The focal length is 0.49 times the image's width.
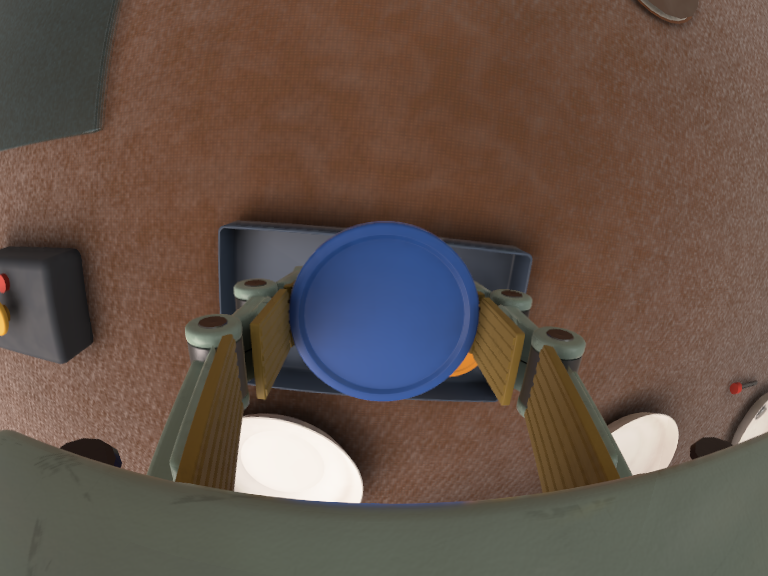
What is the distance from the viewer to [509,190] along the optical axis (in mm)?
437

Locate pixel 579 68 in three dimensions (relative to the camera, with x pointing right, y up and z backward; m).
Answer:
(0.257, 0.289, -0.389)

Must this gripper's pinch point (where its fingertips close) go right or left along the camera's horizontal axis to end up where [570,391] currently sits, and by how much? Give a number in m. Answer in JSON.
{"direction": "right", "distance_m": 0.052}

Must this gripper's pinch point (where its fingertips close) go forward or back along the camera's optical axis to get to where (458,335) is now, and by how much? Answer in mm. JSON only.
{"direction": "back", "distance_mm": 25}

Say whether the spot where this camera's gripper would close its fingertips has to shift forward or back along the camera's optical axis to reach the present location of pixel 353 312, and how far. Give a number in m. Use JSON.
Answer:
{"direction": "back", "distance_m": 0.030}

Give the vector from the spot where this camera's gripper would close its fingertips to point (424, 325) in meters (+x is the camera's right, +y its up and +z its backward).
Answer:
(0.020, -0.007, 0.027)

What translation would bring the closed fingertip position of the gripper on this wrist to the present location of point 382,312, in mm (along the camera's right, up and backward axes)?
(0, -1, 30)

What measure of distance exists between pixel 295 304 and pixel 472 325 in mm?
82

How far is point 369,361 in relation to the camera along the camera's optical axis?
177 mm

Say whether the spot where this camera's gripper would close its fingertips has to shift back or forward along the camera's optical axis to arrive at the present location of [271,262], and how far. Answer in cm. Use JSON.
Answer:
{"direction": "forward", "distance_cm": 25.0}

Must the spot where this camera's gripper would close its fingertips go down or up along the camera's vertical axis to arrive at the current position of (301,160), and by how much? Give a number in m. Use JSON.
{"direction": "up", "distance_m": 0.160}

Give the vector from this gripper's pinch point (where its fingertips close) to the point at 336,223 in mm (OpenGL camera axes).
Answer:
(-56, 87, -242)

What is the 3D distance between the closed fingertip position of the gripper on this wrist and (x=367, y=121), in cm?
29.2

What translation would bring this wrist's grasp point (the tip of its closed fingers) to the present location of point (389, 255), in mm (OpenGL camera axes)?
(3, 24, 37)

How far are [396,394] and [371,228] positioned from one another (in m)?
0.082

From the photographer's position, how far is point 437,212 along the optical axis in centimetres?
44.2

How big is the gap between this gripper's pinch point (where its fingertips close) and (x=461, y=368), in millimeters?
244

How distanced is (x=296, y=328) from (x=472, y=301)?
0.082 metres

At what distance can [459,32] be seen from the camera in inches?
14.83

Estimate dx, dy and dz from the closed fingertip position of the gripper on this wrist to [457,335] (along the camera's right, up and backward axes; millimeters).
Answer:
(36, -12, 25)
